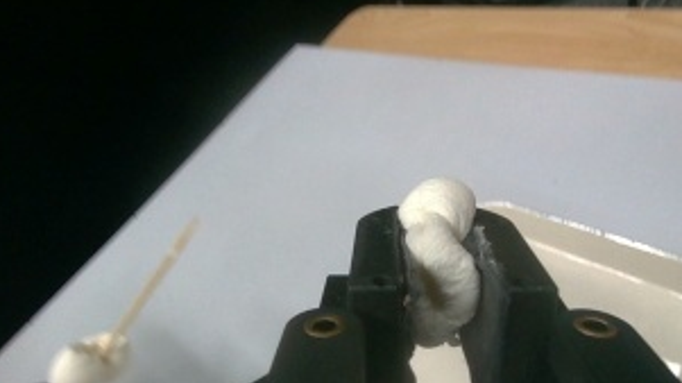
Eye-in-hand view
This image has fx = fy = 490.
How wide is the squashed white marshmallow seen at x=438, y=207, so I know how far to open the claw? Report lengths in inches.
Approx. 0.4 in
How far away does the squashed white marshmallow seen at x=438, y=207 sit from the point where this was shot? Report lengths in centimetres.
Approx. 10.2 cm
